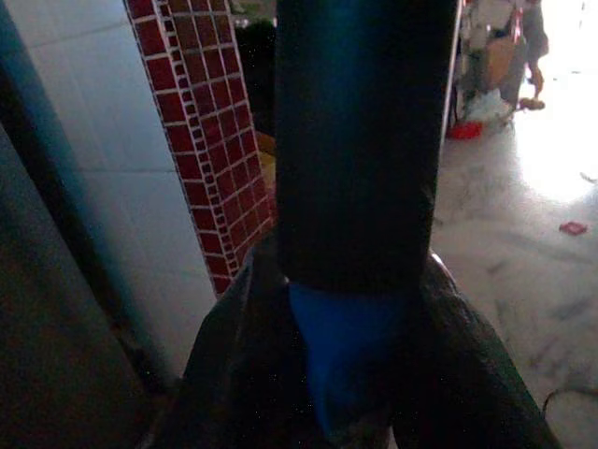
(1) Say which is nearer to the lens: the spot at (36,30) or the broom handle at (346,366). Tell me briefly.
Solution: Should be the broom handle at (346,366).
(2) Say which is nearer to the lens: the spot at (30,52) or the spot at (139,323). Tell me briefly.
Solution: Should be the spot at (30,52).
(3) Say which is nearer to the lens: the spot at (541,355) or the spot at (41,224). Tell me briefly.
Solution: Should be the spot at (41,224).
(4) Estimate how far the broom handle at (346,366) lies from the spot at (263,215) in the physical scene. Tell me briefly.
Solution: Approximately 28.4 inches.
